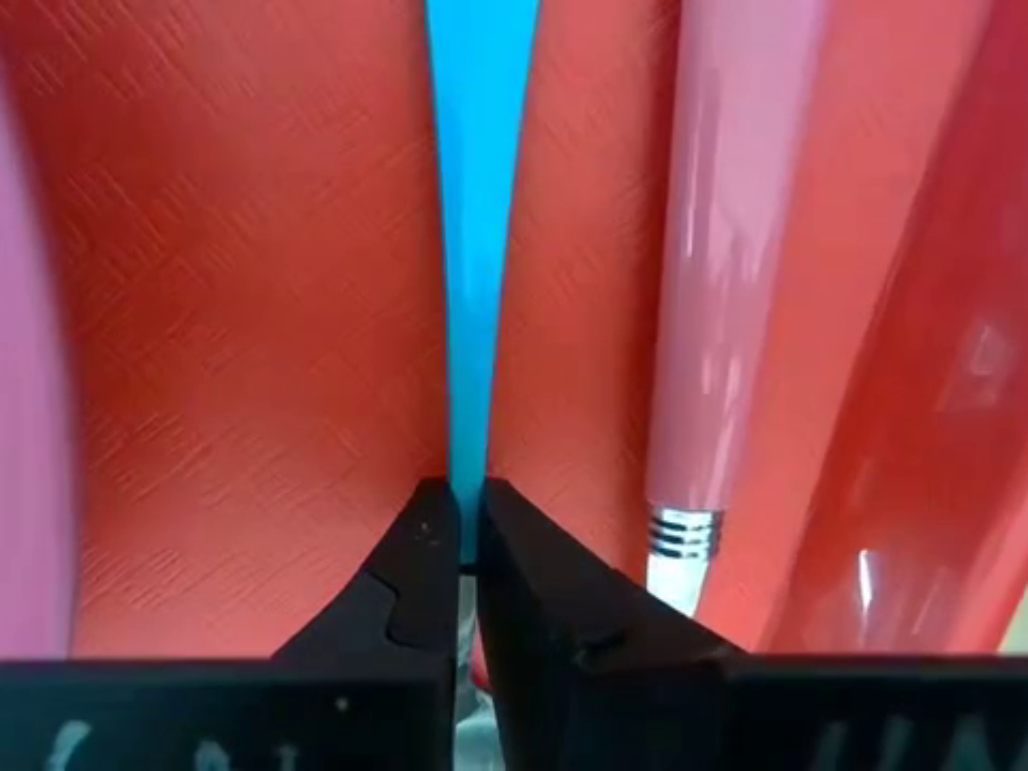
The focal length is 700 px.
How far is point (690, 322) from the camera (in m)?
0.099
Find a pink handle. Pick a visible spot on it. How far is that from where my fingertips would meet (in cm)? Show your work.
Where the fingertips would meet: at (476, 513), depth ≈ 11.0 cm
Pink handle: at (746, 46), depth ≈ 8.7 cm
Ahead = object depth − fingertip depth = 8.7 − 11.0 = -2.3 cm
Right of the fingertips ≈ 3.2 cm
Down from the fingertips ≈ -6.3 cm
Distance = √(ahead² + right² + down²) = √((-2.3)² + 3.2² + (-6.3)²) = 7.4 cm
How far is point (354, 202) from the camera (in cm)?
9.4
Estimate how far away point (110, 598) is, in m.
0.114
